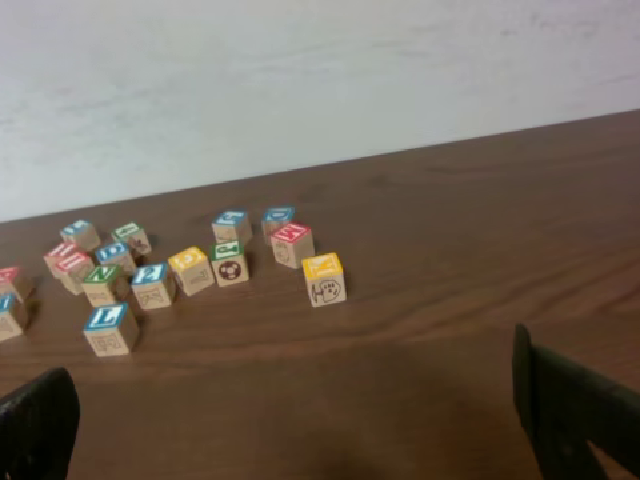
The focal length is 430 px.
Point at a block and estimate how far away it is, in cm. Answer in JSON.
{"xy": [323, 267], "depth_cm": 36.1}
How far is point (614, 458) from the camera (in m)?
0.067
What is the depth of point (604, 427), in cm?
6.8
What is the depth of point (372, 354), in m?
0.314
